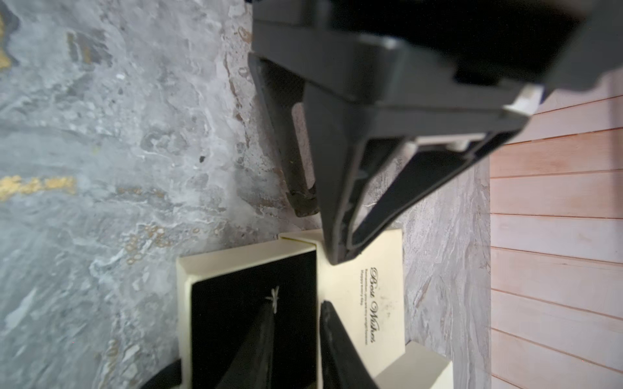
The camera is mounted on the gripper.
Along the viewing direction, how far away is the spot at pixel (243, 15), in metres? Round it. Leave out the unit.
0.12

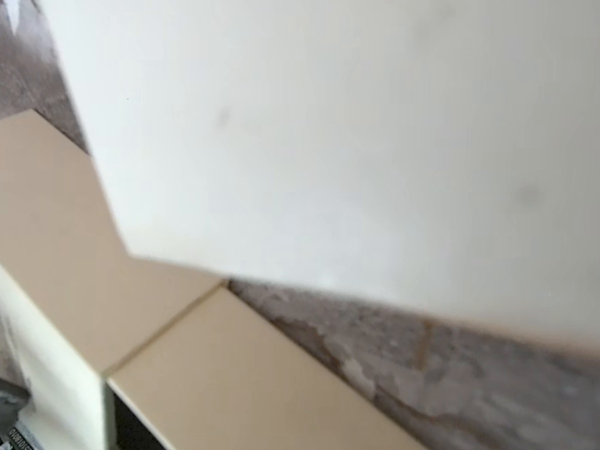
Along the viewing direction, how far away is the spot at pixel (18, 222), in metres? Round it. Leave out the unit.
0.09

